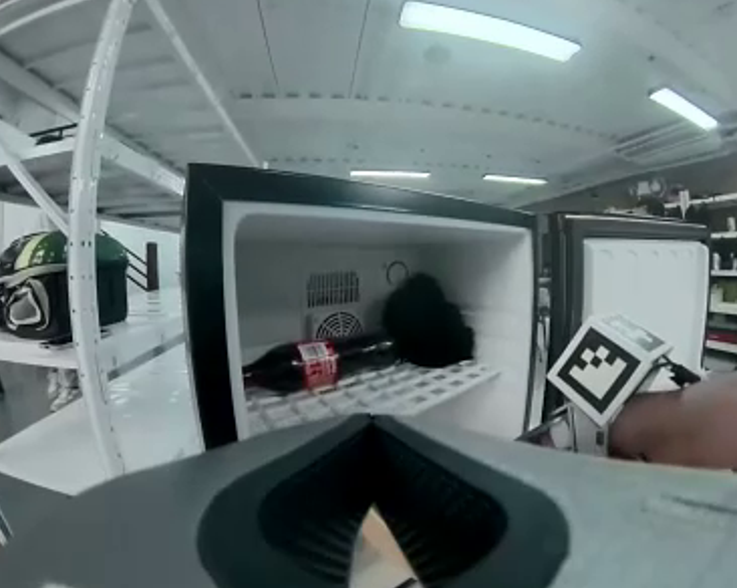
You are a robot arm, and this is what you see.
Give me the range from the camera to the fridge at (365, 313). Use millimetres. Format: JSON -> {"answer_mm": 480}
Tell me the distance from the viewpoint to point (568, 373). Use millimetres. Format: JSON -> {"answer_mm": 224}
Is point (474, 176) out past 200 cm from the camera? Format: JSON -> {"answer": true}
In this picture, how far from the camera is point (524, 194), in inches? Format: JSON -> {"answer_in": 197.0}
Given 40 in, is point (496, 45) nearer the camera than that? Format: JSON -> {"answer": false}
